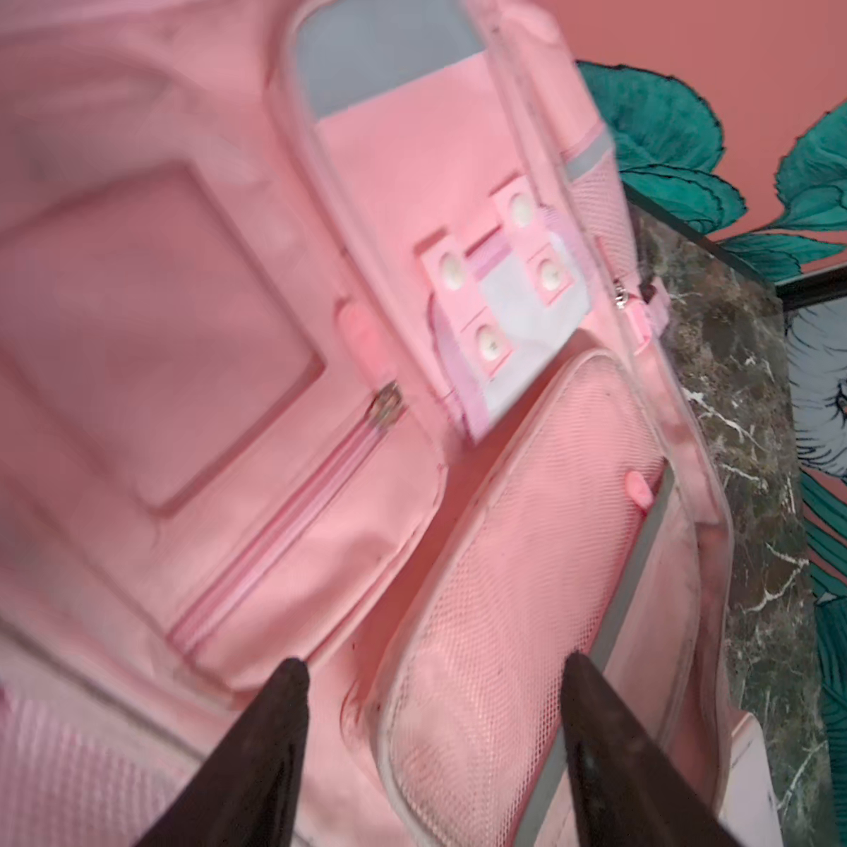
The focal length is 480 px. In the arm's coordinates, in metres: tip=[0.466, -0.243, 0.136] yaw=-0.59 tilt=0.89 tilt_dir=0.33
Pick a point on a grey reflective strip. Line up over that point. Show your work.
Grey reflective strip: at (370, 45)
Going straight down, the gripper lands at: (309, 628)
Error right in the image ≈ 0.015 m
Error up in the image ≈ 0.195 m
Image right, in the arm's axes = (cos(yaw), sin(yaw)) = (cos(-0.59), sin(-0.59)) = (0.831, -0.556)
Image up, in the arm's axes = (-sin(yaw), cos(yaw)) = (0.556, 0.831)
Move = error right × image right + error up × image up = 0.015 × (0.831, -0.556) + 0.195 × (0.556, 0.831) = (0.121, 0.154) m
Goal = tip + move = (0.466, -0.243) + (0.121, 0.154) = (0.587, -0.089) m
Length of the move = √(0.121² + 0.154²) = 0.196 m
Lined up to begin with (within 0.02 m)? 0.196 ≥ 0.02, so no
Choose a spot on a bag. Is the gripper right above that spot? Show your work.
Bag: at (225, 386)
Going straight down, the gripper lands at: (309, 628)
Error right in the image ≈ -0.027 m
Error up in the image ≈ 0.064 m
Image right, in the arm's axes = (cos(yaw), sin(yaw)) = (cos(-0.59), sin(-0.59)) = (0.831, -0.556)
Image up, in the arm's axes = (-sin(yaw), cos(yaw)) = (0.556, 0.831)
Move = error right × image right + error up × image up = -0.027 × (0.831, -0.556) + 0.064 × (0.556, 0.831) = (0.013, 0.068) m
Goal = tip + move = (0.466, -0.243) + (0.013, 0.068) = (0.479, -0.175) m
Length of the move = √(0.013² + 0.068²) = 0.069 m
Lined up (within 0.02 m)? 0.069 ≥ 0.02, so no
